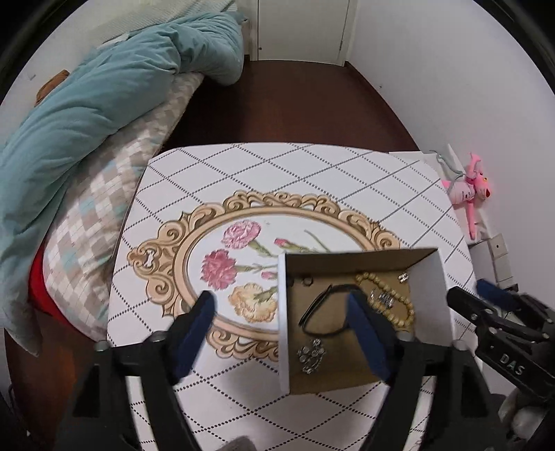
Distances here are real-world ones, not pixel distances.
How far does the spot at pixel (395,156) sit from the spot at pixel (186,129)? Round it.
approximately 1.11 m

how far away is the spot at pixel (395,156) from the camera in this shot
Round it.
approximately 0.35 m

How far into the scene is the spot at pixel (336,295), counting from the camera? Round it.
approximately 0.23 m

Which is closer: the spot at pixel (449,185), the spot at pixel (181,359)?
the spot at pixel (181,359)

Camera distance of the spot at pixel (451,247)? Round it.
approximately 0.27 m

